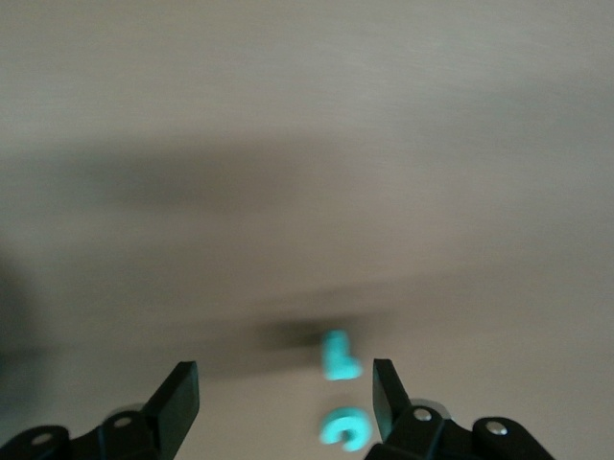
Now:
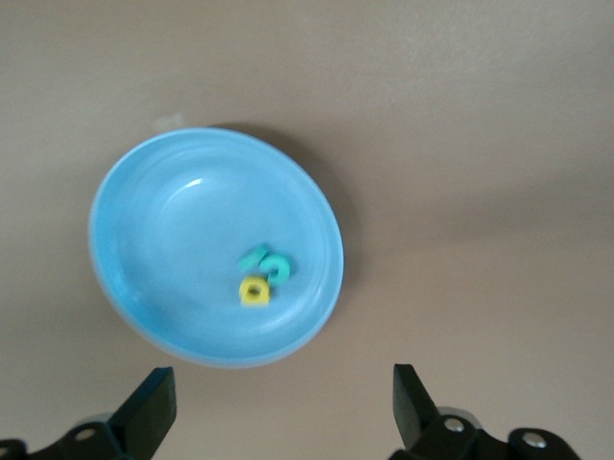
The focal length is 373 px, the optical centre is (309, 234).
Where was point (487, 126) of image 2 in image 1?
[209, 168]
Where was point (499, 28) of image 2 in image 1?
[208, 14]
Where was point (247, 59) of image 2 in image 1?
out of view
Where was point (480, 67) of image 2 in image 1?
[185, 74]
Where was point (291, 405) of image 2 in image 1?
out of view
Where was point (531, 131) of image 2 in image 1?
[277, 182]
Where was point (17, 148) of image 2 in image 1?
out of view
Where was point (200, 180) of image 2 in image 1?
out of view
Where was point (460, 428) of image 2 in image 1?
on the gripper
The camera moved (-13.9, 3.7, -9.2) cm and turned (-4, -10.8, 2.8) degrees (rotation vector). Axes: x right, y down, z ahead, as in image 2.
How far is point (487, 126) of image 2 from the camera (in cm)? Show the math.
Match in image 1: (209, 168)
Lens distortion: small
Corrected for the turn = (209, 168) rotated by (4, 10.8, -2.8) degrees = (277, 147)
Parallax in x = 277 − 487 = -210 px
Pixels from centre = 277 − 309 = -32 px
Depth = (focal length × move right − pixels from centre × move ahead) / parallax = (373 × (-13.9) − (-32) × (-9.2)) / (-210) = (-5184.7 − 294.4) / (-210) = -5479.1 / (-210) = 26.1 cm
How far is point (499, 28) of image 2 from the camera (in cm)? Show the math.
Match in image 1: (208, 14)
Lens distortion: small
Corrected for the turn = (208, 14) rotated by (4, 10.8, -2.8) degrees = (267, -10)
Parallax in x = 267 − 499 = -232 px
Pixels from centre = 267 − 309 = -42 px
Depth = (focal length × move right − pixels from centre × move ahead) / parallax = (373 × (-13.9) − (-42) × (-9.2)) / (-232) = (-5184.7 − 386.4) / (-232) = -5571.1 / (-232) = 24.0 cm
